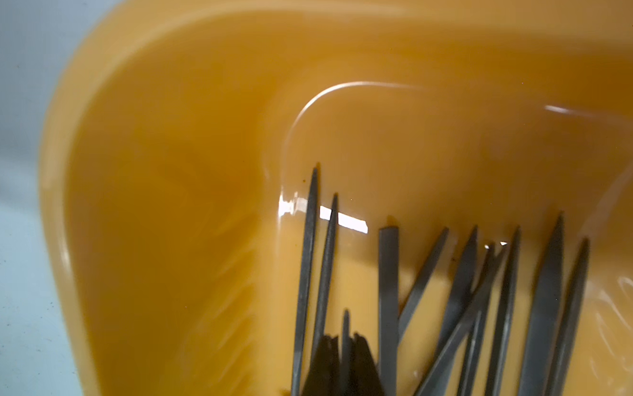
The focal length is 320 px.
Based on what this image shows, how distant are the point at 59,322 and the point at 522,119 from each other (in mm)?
266

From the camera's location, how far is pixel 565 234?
9.4 centimetres

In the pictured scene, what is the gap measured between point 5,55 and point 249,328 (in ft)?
0.49

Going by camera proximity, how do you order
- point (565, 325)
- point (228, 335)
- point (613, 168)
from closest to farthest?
point (613, 168) < point (565, 325) < point (228, 335)

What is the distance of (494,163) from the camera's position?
92mm

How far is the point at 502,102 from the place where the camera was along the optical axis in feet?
0.28

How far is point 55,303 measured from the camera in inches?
8.10

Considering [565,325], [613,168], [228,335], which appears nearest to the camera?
[613,168]

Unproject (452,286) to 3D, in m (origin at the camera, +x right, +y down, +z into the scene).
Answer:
(0.048, 0.029, 0.113)

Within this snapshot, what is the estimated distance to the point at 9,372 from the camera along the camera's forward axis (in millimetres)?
263

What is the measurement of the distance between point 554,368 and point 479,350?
24 mm

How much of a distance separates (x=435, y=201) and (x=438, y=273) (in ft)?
0.09

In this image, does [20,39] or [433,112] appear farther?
[20,39]

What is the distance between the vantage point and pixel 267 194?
11.8 cm

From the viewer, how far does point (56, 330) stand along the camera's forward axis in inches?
8.59

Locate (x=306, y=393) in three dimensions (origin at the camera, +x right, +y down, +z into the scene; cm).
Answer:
(-0.2, 4.0, 7.6)

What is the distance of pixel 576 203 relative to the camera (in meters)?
0.09

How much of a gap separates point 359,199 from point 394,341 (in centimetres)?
5.6

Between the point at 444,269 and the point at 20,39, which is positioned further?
the point at 20,39

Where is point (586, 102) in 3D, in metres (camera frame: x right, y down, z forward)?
(0.071, -0.023, 0.079)

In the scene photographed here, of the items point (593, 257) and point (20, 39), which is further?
point (20, 39)

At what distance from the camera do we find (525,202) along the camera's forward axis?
9.4 cm
